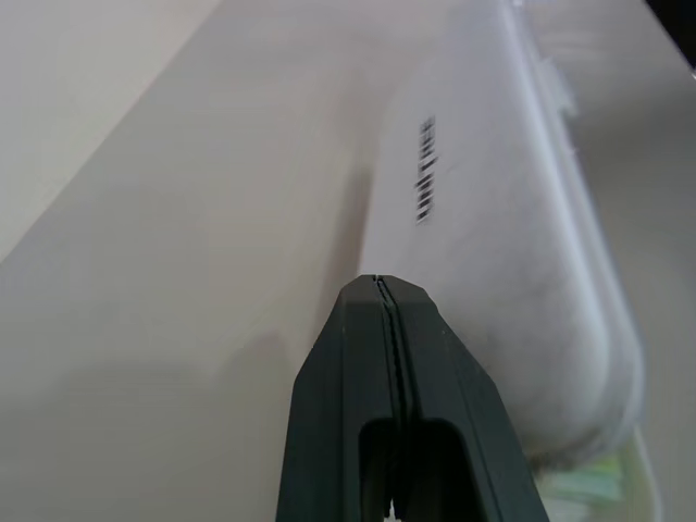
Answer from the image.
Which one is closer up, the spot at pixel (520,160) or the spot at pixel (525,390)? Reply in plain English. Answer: Closer: the spot at pixel (525,390)
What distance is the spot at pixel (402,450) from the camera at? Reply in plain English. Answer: About 2.4 in from the camera.
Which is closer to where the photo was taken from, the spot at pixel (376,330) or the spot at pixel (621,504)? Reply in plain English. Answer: That would be the spot at pixel (376,330).
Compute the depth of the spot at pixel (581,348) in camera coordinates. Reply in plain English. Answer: 2.9 in, roughly.
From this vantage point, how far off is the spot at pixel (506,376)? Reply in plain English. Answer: 3.2 in.
